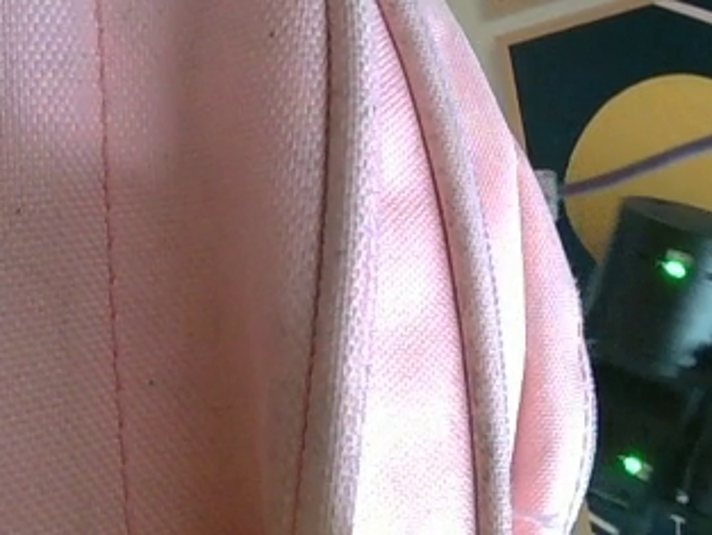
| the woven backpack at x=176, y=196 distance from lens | 10.2 centimetres |
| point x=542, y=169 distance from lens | 82.5 centimetres |
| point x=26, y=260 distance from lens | 9.3 centimetres |
